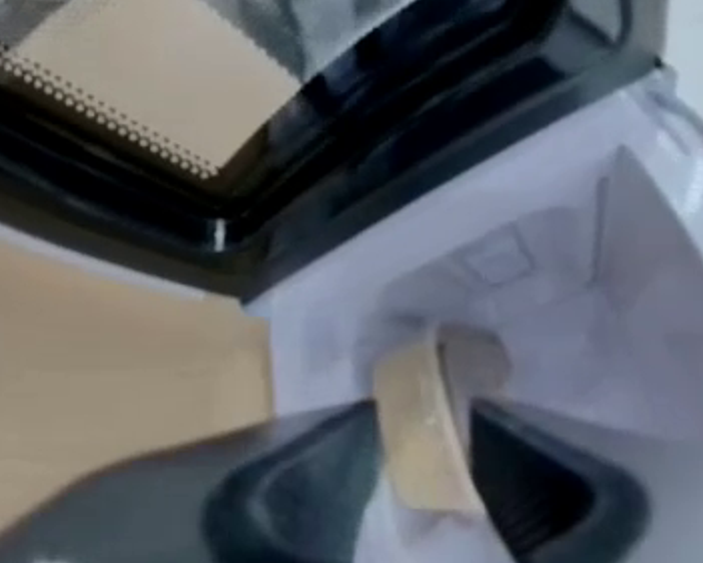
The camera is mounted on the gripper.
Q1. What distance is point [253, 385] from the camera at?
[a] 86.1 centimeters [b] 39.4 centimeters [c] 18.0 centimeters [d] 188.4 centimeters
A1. c

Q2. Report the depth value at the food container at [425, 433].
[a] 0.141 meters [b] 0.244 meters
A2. a

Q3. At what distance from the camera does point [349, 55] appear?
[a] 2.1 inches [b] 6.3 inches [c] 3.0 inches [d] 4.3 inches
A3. c

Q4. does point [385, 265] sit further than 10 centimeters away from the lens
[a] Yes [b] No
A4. a

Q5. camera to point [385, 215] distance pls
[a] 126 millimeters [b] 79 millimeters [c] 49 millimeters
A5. a

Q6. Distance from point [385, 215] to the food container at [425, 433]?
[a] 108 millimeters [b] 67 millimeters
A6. a

